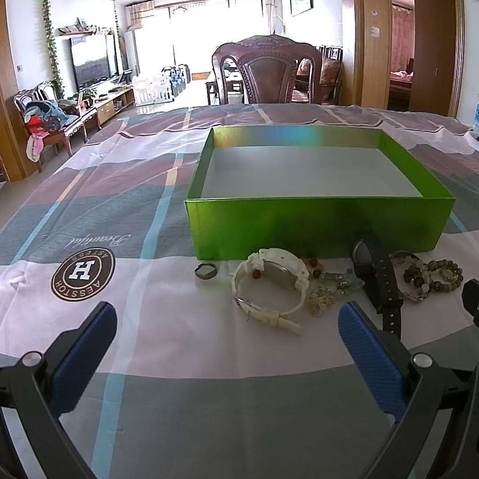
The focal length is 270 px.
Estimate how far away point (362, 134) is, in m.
0.37
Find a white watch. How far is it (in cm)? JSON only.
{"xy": [283, 267], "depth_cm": 21.6}
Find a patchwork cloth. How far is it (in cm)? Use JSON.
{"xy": [202, 406], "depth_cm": 15.8}
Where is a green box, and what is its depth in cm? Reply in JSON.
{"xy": [322, 226], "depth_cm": 23.3}
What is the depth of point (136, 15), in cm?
418.5
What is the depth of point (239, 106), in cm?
75.4
